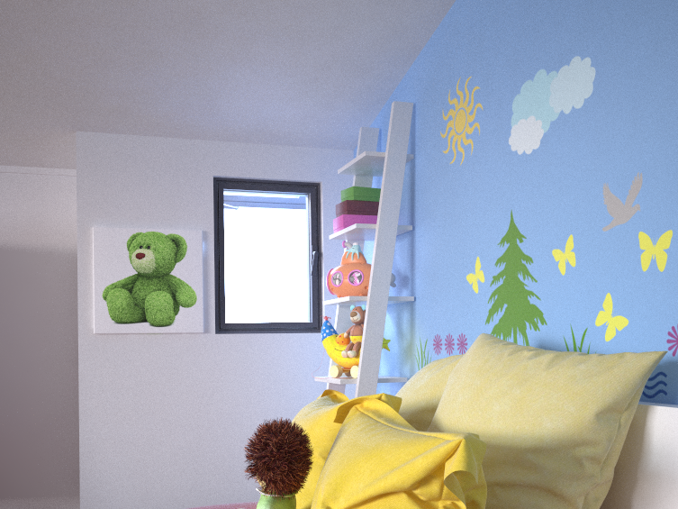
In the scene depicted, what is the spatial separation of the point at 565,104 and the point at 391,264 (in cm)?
103

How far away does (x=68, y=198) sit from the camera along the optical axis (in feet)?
12.1

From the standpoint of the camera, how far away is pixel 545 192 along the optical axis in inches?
86.2

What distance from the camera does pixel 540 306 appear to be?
2187 mm

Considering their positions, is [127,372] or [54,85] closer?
[54,85]

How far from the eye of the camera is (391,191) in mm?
2997

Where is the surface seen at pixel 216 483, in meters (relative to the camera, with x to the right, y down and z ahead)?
(-0.53, 0.99, 3.39)

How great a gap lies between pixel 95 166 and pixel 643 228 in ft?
7.71

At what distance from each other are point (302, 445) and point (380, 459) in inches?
11.0

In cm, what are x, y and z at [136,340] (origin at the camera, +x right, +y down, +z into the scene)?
(-85, 36, 336)

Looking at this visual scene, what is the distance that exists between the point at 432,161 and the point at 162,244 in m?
1.24

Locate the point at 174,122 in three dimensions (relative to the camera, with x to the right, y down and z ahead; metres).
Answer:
(-0.68, -0.54, 3.39)

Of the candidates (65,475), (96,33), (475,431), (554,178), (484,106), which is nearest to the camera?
(475,431)

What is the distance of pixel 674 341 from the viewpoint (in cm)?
168

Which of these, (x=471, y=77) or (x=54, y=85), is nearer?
(x=471, y=77)

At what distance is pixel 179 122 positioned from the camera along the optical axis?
11.1ft

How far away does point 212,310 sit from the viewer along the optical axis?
3.47 meters

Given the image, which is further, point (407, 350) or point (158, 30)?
point (407, 350)

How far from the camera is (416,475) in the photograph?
1425mm

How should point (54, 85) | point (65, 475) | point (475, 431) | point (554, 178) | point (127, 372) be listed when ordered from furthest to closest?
point (65, 475)
point (127, 372)
point (54, 85)
point (554, 178)
point (475, 431)

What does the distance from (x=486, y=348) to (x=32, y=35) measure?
1876mm

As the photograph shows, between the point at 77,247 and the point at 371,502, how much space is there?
220cm

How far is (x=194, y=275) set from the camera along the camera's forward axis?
3.45 m
